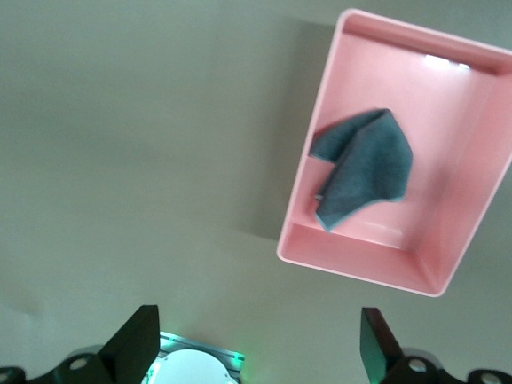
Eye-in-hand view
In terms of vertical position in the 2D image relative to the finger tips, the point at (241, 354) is further down.
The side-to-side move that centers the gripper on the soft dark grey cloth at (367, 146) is 0.13m right.
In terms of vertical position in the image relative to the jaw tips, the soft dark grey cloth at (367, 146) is further up.
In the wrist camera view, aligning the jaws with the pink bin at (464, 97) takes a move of 0.26m right and 0.15m up.
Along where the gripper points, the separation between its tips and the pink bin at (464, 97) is 0.33m.
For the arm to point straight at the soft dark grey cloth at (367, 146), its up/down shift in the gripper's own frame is 0.08m up.
